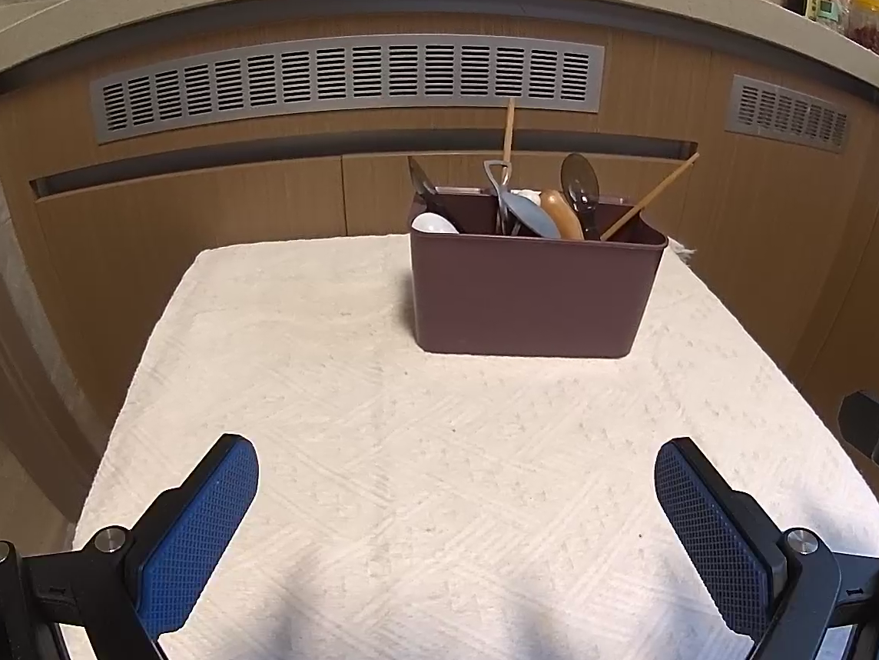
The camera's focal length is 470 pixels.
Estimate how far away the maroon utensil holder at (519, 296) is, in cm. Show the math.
Actual span ~ 17.8 cm
Opposite edges: (412, 267), (650, 291)
Apparent span = sqrt((650 - 412)**2 + (291 - 267)**2) = 239 px
Depth = focal length * actual span / apparent span = 470 * 17.8 / 239 = 35.0 cm
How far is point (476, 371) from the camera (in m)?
0.36
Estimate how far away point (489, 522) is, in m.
0.25
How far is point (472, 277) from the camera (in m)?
0.33
